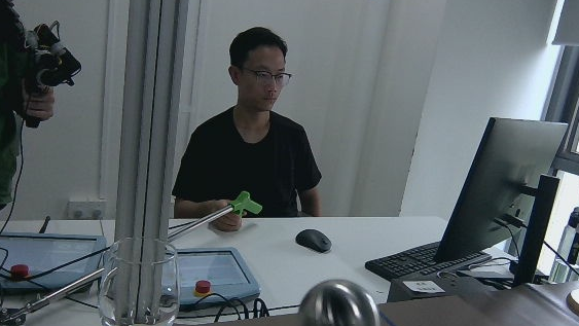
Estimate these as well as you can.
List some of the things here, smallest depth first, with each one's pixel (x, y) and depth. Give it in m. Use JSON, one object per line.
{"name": "red emergency stop button", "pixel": [17, 272], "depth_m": 0.884}
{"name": "red emergency stop button", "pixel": [203, 288], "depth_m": 0.926}
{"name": "black computer monitor", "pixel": [507, 181], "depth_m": 1.071}
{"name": "black computer mouse", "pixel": [315, 240], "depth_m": 1.339}
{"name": "black keyboard", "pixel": [419, 259], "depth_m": 1.341}

